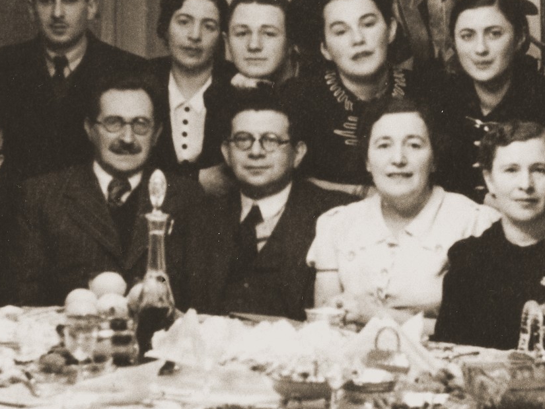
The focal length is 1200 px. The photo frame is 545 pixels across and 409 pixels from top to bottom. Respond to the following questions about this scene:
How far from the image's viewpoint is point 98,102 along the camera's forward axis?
431cm

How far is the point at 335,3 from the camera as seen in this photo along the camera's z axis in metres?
4.07

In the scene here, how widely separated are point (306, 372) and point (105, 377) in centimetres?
46

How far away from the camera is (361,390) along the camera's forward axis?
2.49 meters

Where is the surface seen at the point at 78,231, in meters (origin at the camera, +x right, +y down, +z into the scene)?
(-0.68, 0.10, 4.22)

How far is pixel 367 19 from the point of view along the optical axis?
4036 mm

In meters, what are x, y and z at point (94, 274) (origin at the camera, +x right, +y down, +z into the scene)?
(-0.62, 0.24, 4.18)

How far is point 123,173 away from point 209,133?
338mm

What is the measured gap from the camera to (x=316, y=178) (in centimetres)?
413

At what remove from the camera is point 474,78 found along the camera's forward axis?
3917mm

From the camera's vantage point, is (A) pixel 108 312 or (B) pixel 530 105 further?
(B) pixel 530 105

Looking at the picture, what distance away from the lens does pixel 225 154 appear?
13.8 ft

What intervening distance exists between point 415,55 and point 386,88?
15 centimetres

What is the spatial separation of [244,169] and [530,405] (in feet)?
6.55

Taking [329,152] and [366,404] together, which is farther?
[329,152]

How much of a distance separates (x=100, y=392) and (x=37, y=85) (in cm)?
209

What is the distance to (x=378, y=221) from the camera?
402cm

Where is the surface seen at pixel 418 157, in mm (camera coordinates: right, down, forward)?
(479, -154, 3940)

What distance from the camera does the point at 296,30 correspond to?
416 cm

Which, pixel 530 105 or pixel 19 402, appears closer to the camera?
pixel 19 402

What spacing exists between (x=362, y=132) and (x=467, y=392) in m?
1.77
